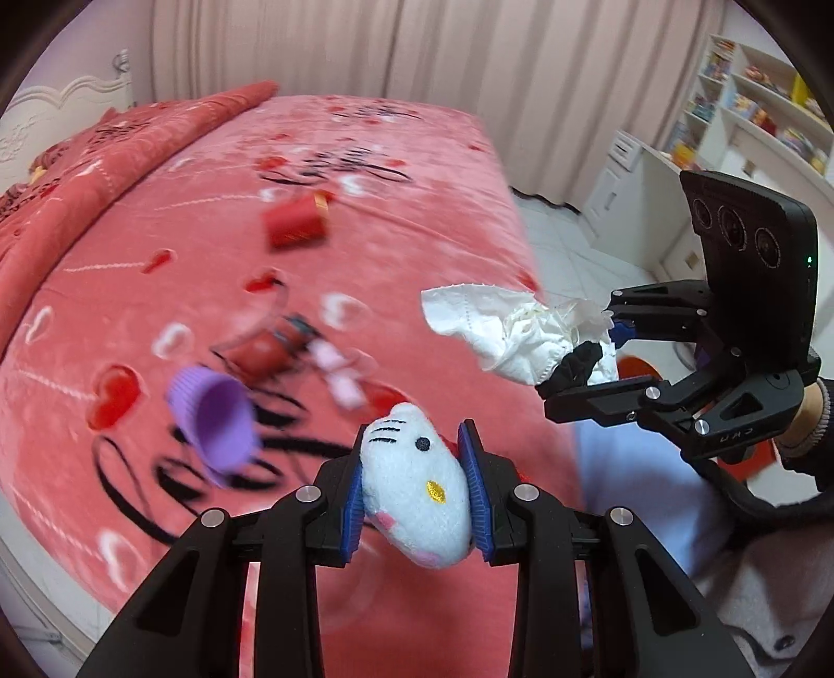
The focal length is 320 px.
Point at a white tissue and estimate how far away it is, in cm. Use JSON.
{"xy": [519, 340], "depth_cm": 12.3}
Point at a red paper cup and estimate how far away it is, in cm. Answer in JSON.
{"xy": [296, 222], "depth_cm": 35.5}
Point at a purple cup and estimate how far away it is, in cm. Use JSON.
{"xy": [212, 410], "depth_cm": 21.7}
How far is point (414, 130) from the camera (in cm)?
78.8
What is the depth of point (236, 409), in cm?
24.2
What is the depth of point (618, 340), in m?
0.15
